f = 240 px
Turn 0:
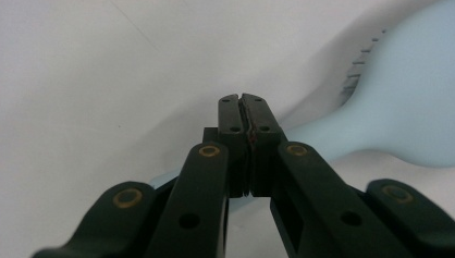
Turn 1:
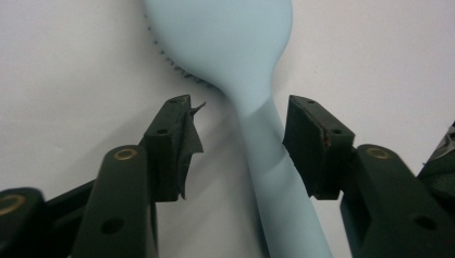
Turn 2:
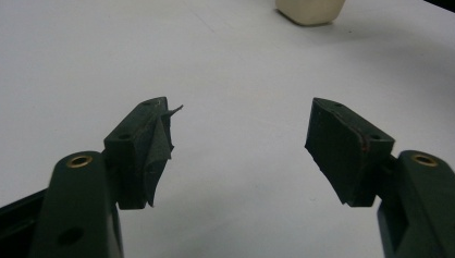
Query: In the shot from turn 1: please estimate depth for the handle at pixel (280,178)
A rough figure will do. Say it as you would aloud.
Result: Four inches.
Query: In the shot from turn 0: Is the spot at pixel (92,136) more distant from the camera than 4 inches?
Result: Yes.
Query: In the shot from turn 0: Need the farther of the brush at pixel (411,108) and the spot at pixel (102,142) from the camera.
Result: The spot at pixel (102,142).
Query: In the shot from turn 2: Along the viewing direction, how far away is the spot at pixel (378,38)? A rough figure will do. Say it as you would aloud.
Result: Thirteen inches.
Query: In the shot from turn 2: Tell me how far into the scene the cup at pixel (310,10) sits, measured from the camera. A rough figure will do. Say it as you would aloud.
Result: Twelve inches.
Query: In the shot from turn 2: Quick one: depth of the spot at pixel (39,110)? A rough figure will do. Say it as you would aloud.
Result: Seven inches.
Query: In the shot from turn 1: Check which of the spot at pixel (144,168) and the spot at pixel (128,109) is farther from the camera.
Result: The spot at pixel (128,109).
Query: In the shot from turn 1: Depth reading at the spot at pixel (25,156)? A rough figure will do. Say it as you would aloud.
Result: Four inches.
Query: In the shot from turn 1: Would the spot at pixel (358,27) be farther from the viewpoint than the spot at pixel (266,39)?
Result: Yes.
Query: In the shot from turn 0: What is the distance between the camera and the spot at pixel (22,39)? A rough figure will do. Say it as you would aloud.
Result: Five inches.
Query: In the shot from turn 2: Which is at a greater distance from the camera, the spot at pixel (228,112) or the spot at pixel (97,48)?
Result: The spot at pixel (97,48).
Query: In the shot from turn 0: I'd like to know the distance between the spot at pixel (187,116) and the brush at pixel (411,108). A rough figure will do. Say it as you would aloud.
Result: Four inches.
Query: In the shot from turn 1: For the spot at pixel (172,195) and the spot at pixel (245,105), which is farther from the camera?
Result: The spot at pixel (245,105).
